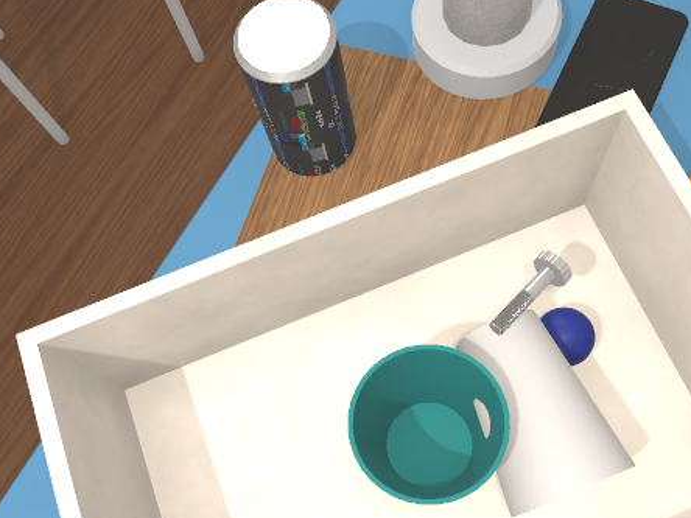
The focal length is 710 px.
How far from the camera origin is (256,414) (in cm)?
48.7

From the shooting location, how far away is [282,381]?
49.4cm

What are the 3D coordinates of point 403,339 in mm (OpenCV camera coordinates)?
(41, 58, 495)

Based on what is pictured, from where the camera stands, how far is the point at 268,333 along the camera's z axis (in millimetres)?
509

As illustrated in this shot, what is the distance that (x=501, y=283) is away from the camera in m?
0.503

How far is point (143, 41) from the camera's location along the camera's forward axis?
1.842 m

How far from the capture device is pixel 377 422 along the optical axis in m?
0.438

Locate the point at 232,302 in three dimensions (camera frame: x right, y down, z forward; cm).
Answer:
(-7.0, 2.8, 44.5)

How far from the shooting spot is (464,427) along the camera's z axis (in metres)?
0.462

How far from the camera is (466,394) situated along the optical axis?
1.417 feet

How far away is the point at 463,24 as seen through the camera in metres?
0.533
